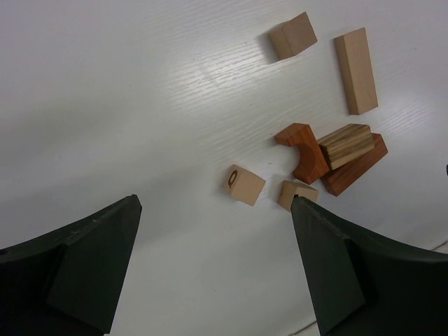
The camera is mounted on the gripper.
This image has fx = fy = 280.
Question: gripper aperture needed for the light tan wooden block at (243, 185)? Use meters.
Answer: 0.039 m.

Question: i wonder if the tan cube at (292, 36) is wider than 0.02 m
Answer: Yes.

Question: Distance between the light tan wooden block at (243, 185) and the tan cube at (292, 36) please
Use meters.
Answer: 0.149 m.

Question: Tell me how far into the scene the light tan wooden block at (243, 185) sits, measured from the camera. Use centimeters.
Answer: 27.5 cm.

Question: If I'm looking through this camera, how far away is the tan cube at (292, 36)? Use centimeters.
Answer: 25.6 cm.

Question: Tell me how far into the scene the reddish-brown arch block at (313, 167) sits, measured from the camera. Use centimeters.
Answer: 29.5 cm.

